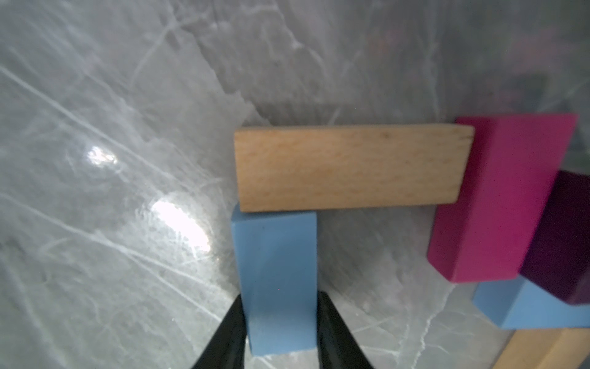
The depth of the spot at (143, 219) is 7.8 centimeters.
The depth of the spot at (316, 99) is 6.9 centimeters.
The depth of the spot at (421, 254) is 9.3 centimeters.
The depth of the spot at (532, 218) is 7.3 centimeters.
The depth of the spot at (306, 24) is 6.3 centimeters.
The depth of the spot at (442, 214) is 8.3 centimeters.
